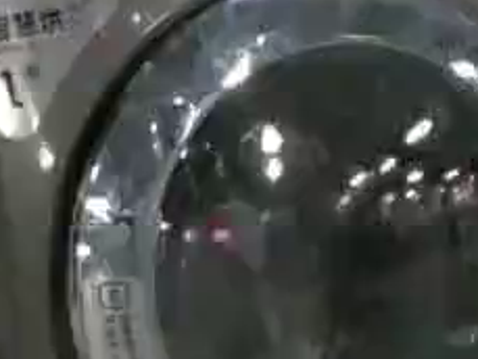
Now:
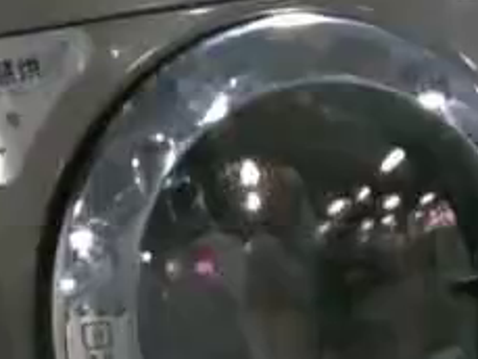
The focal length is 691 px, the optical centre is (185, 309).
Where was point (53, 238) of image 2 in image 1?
[70, 197]
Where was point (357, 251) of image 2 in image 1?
[379, 225]
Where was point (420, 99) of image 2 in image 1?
[452, 67]
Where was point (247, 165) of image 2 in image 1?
[269, 131]
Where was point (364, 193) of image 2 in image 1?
[388, 164]
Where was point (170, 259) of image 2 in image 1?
[187, 227]
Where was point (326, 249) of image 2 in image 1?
[347, 221]
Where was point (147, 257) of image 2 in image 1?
[164, 225]
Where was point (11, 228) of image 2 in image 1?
[28, 185]
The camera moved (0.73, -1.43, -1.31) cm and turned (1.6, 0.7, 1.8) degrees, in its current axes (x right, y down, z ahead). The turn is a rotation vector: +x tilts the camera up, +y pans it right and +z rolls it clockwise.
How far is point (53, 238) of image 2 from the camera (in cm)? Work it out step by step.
Match in image 1: (70, 197)
Lens distortion: small
Corrected for the turn = (70, 197) rotated by (-1.6, -0.7, -1.8) degrees = (59, 220)
Disparity in y = 220 - 238 = -18 px
Pixels from centre = 220 - 309 = -89 px
Depth = (focal length · move down - pixels from centre · move ahead) / disparity = (691 · (-1.43) - (-89) · (-1.31)) / (-18) = (-988.13 - 116.59) / (-18) = -1104.72 / (-18) = 61.4 cm
